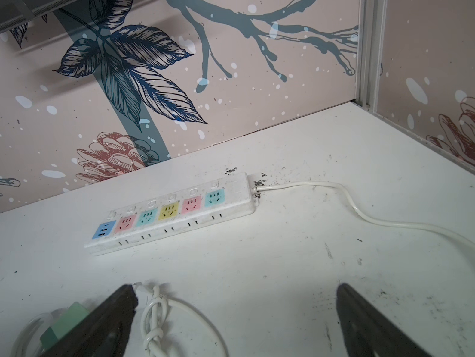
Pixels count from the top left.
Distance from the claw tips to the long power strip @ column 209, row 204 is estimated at 25cm.
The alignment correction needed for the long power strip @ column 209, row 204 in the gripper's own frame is 4cm to the left and 10cm down.
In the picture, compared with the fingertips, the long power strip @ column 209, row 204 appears higher.
